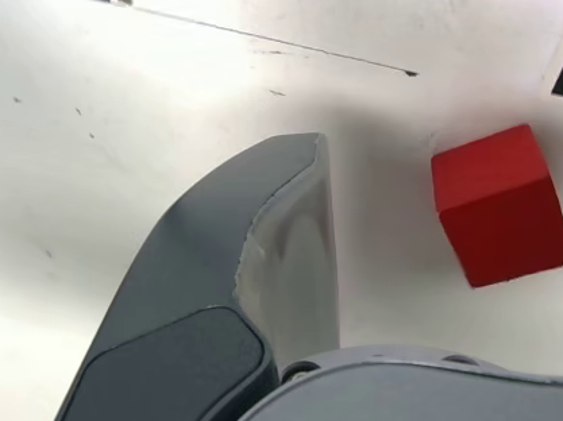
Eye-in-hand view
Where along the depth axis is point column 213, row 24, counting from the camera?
about 19.7 centimetres
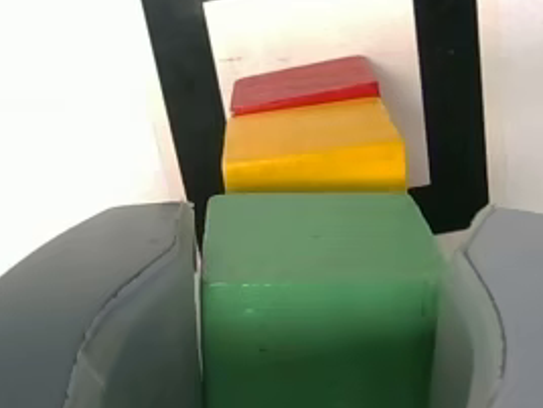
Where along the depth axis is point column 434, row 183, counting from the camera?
about 26.7 centimetres
